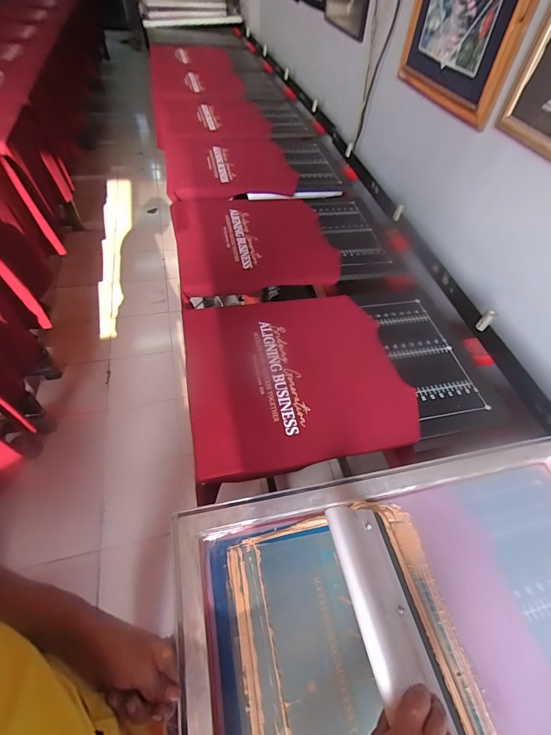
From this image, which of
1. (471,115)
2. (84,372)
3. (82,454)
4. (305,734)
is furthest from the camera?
(84,372)

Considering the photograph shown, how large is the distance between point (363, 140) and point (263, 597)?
1.461 meters

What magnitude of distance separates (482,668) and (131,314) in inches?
76.67

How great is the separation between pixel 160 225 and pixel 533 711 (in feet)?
8.255

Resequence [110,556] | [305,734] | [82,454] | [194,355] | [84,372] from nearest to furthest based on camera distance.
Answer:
[305,734] < [194,355] < [110,556] < [82,454] < [84,372]

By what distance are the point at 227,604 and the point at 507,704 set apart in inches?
14.33

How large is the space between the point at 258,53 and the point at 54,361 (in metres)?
2.042

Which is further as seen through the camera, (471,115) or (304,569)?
(471,115)

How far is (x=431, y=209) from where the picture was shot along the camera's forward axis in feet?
3.353

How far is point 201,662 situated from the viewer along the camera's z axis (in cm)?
38.2

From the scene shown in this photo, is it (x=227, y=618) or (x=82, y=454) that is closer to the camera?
(x=227, y=618)

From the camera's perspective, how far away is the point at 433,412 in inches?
25.75

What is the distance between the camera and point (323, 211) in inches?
42.53

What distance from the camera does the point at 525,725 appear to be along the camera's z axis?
0.376 meters

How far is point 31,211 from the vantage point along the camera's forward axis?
137.6 centimetres

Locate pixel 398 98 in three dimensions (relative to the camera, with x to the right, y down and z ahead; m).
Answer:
(0.385, -0.825, 1.116)

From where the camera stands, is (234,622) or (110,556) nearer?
(234,622)

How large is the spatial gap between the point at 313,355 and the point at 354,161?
3.181 ft

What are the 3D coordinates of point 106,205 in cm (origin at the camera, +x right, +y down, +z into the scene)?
(-106.0, -100.9, 234.8)

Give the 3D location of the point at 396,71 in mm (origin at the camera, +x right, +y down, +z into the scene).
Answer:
(372, -891, 1101)

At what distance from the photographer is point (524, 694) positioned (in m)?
0.392

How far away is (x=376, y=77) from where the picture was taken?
1179 millimetres

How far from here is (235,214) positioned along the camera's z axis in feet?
3.398
